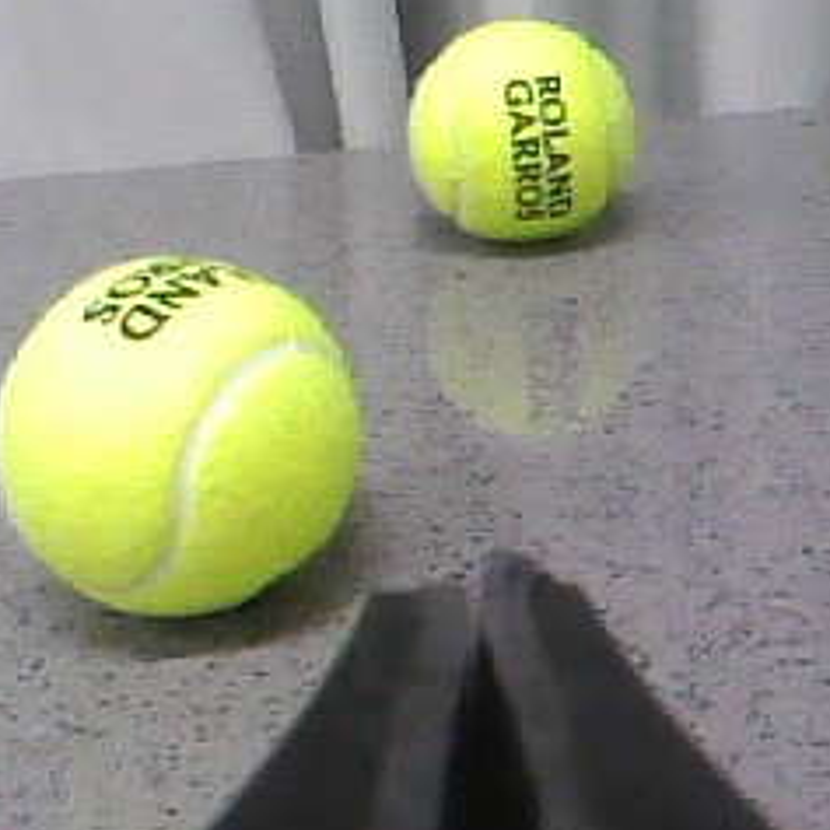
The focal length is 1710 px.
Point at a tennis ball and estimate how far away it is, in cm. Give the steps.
Position in the image: (173, 422)
Opposite edges: (176, 257), (176, 614)
Size in pixels = 614 − 257 = 357 px
Physical size ≈ 6.7 cm
Depth = focal length × physical size / size in pixels = 1710 × 6.7 / 357 = 32.1 cm
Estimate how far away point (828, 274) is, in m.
0.485
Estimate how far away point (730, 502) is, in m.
0.360
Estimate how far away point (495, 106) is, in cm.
49.8
